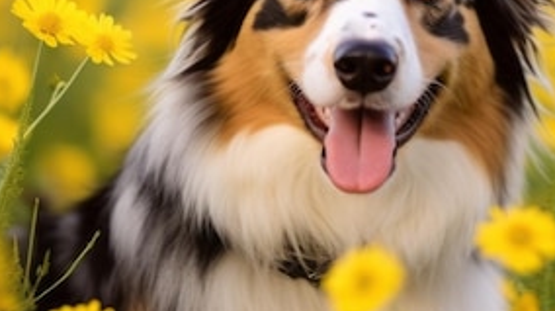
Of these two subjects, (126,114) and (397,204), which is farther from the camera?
(126,114)

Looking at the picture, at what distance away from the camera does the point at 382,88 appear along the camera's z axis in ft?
9.68

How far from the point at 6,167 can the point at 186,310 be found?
73 centimetres

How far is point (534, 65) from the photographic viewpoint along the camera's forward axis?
11.7 ft

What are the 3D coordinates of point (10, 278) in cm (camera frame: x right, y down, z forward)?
(-59, 27, 264)

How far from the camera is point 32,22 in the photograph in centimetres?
271

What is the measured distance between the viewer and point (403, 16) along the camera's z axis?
311 centimetres

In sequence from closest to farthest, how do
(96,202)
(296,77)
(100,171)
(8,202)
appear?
(8,202) → (296,77) → (96,202) → (100,171)

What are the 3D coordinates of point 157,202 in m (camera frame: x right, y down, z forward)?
(-0.34, 0.13, 3.32)

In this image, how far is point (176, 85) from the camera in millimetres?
3453

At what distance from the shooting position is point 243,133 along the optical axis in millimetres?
3294

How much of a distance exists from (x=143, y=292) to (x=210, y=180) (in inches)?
13.9

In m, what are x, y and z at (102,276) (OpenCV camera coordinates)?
(-0.50, 0.35, 3.37)

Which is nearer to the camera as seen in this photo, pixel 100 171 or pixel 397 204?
pixel 397 204

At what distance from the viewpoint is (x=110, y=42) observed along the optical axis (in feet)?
9.04

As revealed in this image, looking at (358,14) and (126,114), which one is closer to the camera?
(358,14)

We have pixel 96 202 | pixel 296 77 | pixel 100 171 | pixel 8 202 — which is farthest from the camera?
pixel 100 171

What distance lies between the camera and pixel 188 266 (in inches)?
126

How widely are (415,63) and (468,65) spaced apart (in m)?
0.34

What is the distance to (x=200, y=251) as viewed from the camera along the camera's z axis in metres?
3.21

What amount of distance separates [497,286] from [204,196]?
929mm

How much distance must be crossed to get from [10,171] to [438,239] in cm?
126

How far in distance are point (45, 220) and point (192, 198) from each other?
81cm
